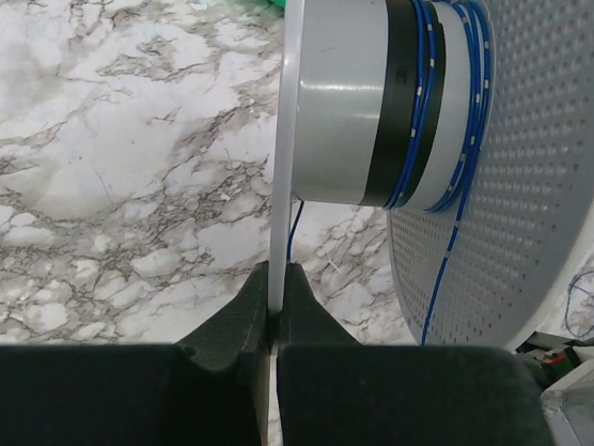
Input: Which is further into the scene, point (326, 113) or point (191, 221)?
Output: When point (326, 113) and point (191, 221) are compared by camera distance, the farther is point (191, 221).
Input: How far does the grey hub near (344, 96) lie from the point of view of this shot?
Output: Relative to the camera, the grey hub near (344, 96) sits at a depth of 0.128 m.
Input: Please report how much more distance separates the camera from point (349, 273) than from point (307, 317).
Output: The difference in camera distance, point (349, 273) minus point (307, 317), is 0.323 m.
